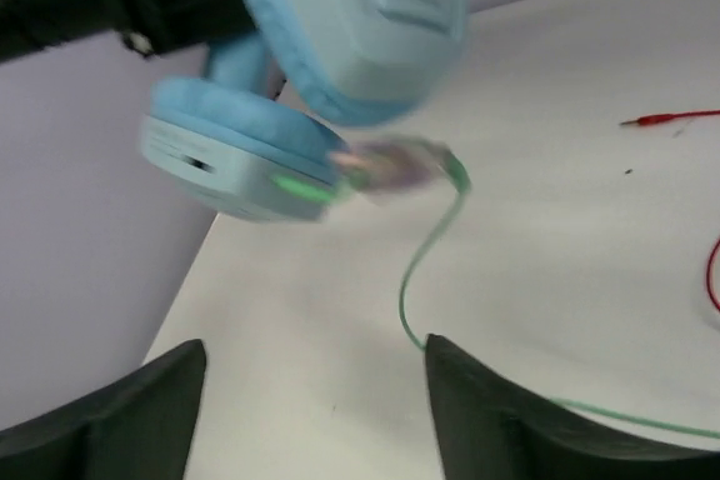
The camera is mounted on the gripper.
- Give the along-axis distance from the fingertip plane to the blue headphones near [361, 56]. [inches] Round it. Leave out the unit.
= 4
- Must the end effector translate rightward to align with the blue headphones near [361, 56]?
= yep
